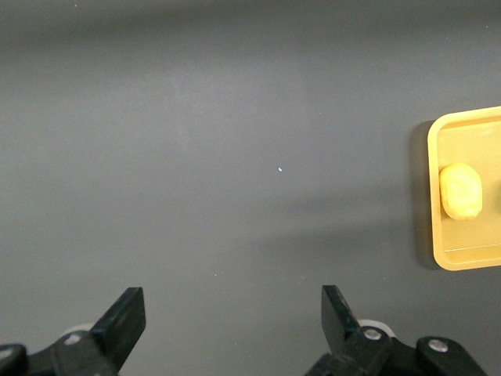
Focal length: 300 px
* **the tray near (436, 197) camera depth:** 49.3 cm.
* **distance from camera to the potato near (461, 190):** 46.4 cm.
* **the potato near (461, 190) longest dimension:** 8.9 cm.
